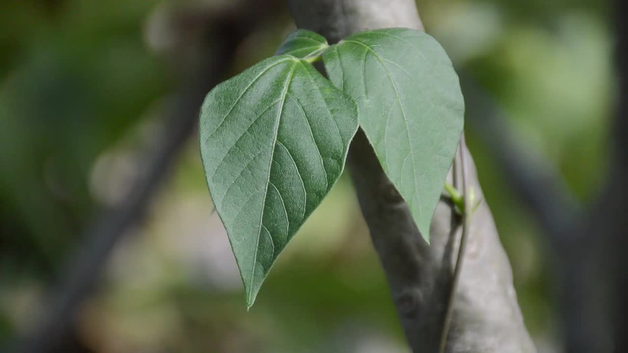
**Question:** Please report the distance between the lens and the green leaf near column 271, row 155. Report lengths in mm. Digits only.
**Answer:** 332

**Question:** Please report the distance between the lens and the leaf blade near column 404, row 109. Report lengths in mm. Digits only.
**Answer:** 350

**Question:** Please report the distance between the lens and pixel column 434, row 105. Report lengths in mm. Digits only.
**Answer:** 355

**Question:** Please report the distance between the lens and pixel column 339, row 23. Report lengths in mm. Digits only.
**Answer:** 413

